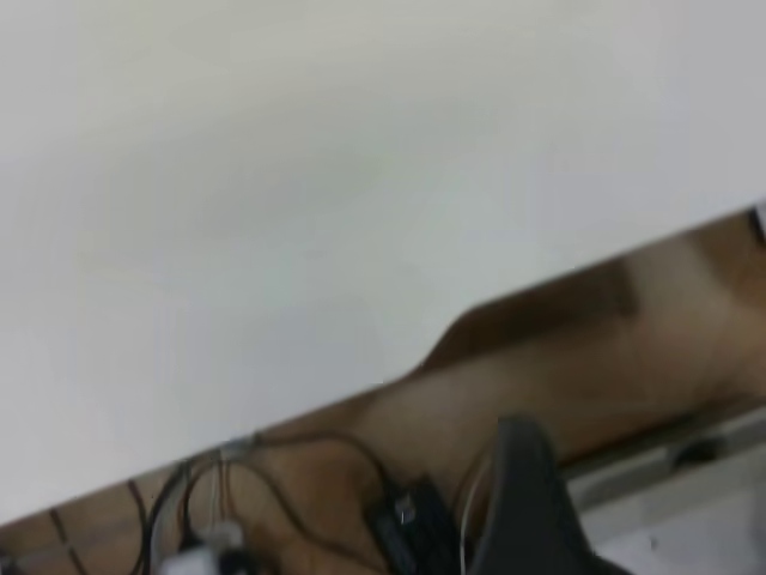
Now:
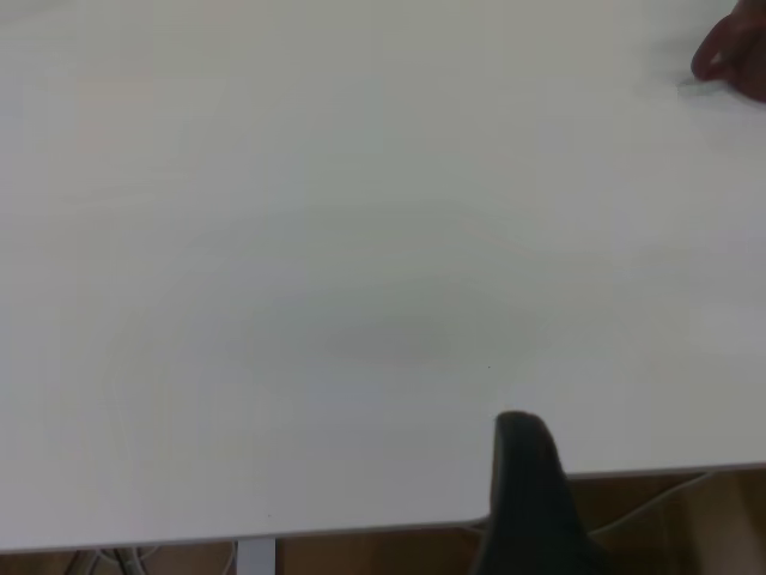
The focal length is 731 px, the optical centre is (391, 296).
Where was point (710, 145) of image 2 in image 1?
out of view
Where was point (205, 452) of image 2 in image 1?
[94, 393]
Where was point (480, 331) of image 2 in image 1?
[354, 176]
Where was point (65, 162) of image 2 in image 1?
out of view
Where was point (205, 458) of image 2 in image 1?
[96, 399]
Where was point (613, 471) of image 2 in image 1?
[524, 289]
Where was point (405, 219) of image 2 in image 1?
[233, 61]
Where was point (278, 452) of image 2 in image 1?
[173, 370]
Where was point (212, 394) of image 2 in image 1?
[79, 330]
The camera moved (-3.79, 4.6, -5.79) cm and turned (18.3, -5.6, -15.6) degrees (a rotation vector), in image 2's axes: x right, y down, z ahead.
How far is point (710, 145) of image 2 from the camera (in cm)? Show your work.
In image 1: out of view, so can't triangulate
Estimated depth ≈ 55.1 cm
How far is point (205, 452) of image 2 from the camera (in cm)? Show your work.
In image 1: (94, 393)
Lens distortion: small
Corrected for the turn = (94, 393) rotated by (-18.3, 5.6, 15.6) degrees = (106, 557)
Disparity in y = 557 - 452 = 105 px
Pixels from centre = 557 - 296 = 261 px
Depth = (focal length × move down - pixels from centre × move ahead) / disparity = (731 × 4.6 - 261 × (-5.79)) / 105 = (3362.6 - (-1511.19)) / 105 = 4873.79 / 105 = 46.4 cm
